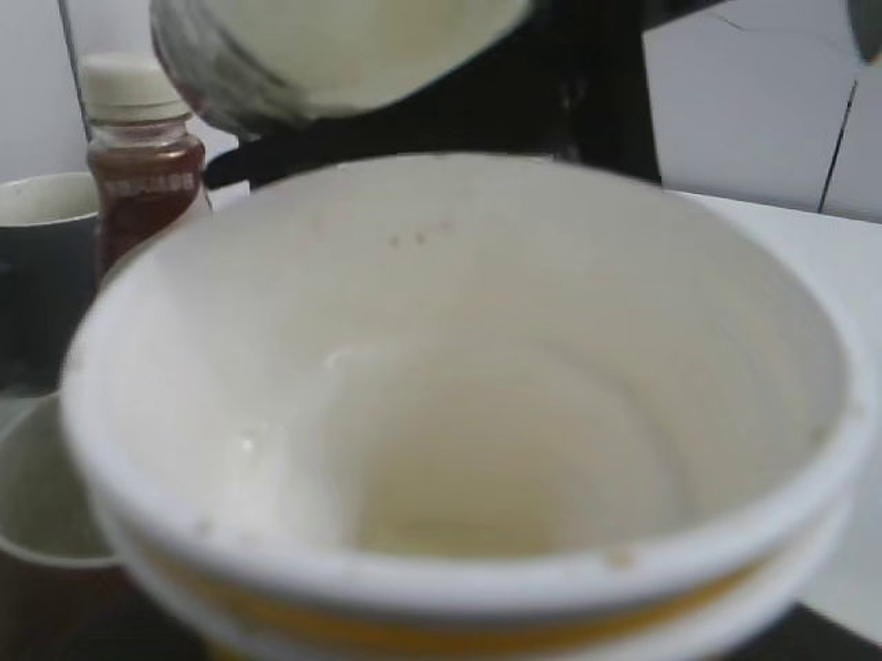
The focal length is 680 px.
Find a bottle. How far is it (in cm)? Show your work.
Position in the image: (145, 159)
Edge pixels: (138, 54), (153, 235)
Span in pixels = sqrt((153 - 138)^2 + (235 - 54)^2) = 182 px
Physical span ≈ 5.6 cm
Distance from the camera = focal length * physical span / span in pixels = 680 * 5.6 / 182 = 20.9 cm
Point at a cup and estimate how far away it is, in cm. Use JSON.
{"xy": [29, 351], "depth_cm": 31.1}
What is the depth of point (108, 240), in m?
0.227
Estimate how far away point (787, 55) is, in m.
0.528
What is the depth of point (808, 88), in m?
0.527
